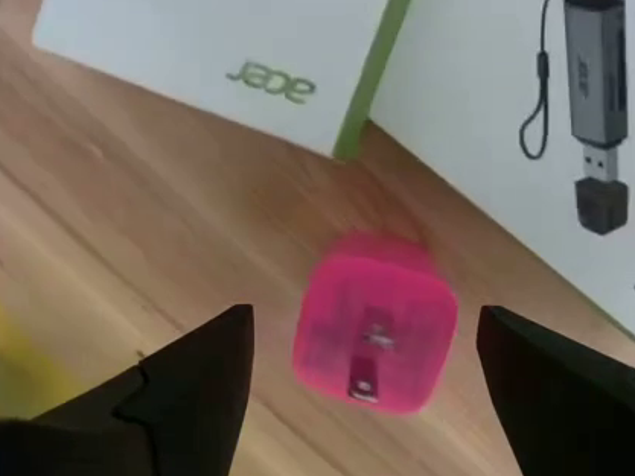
What depth does the camera see point (x=369, y=166) at? A rough figure will do. Use a full sentence.
The distance from the camera to point (x=369, y=166) comes out to 14 cm.

What depth does the camera see point (x=40, y=209) at? A rough figure will do. Use a full sentence.
The distance from the camera to point (x=40, y=209) comes out to 16 cm.

What depth does the camera see point (x=191, y=143) at? A rough figure will do. Use a full sentence.
The distance from the camera to point (x=191, y=143) comes out to 15 cm.

What depth does the camera see point (x=305, y=137) at? A rough figure will do. Use a full sentence.
The distance from the camera to point (x=305, y=137) comes out to 11 cm.

What depth does the camera see point (x=104, y=394) at? A rough figure will do. Use a full sentence.
The distance from the camera to point (x=104, y=394) comes out to 7 cm.

What depth does the camera see point (x=361, y=412) at? A rough figure will do. Use a full sentence.
The distance from the camera to point (x=361, y=412) comes out to 15 cm.

Give the depth of point (x=631, y=358) relative to the camera. A rough figure will do. Use a full sentence.
In camera coordinates, point (x=631, y=358) has a depth of 14 cm.

